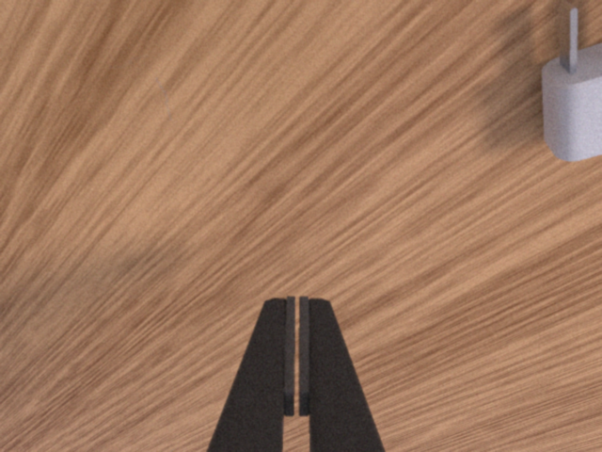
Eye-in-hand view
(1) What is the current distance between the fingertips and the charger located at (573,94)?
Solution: about 0.088 m
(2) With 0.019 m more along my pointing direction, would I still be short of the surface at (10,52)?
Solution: yes
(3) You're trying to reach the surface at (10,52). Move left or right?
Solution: left
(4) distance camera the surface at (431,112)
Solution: about 0.132 m
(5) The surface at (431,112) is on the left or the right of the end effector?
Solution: right
